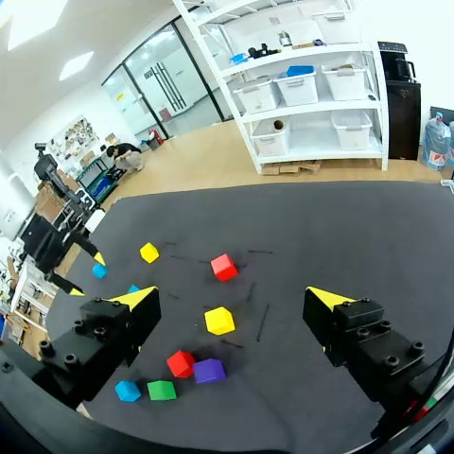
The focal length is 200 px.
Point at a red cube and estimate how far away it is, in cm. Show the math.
Position in the image: (223, 267)
Edges: (218, 256), (229, 278)
Span in the image = √((229 - 218)² + (278 - 256)²) = 25 px
Real span ≈ 4.1 cm
Distance = focal length × real span / span in the image = 200 × 4.1 / 25 = 32.8 cm
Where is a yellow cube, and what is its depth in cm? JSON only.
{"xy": [218, 319], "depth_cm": 25.1}
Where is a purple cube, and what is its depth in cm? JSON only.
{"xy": [208, 371], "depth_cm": 20.1}
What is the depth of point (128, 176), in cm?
371.7
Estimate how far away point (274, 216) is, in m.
0.386
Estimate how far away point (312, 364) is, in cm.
18.9
